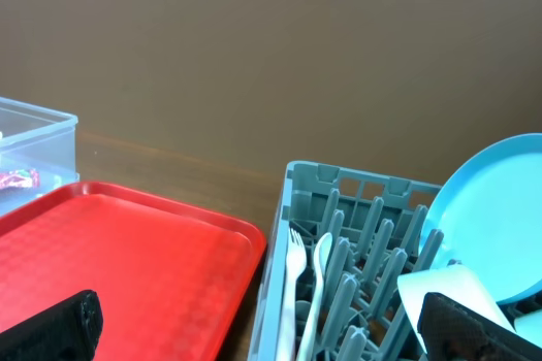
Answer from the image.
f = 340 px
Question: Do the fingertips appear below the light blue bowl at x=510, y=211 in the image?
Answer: yes

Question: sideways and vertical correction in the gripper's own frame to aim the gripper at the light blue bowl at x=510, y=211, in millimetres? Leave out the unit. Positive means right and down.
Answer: [+249, +93]

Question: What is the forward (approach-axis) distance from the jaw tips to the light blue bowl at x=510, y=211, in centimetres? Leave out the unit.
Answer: 22.3

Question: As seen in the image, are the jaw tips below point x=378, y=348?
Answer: no

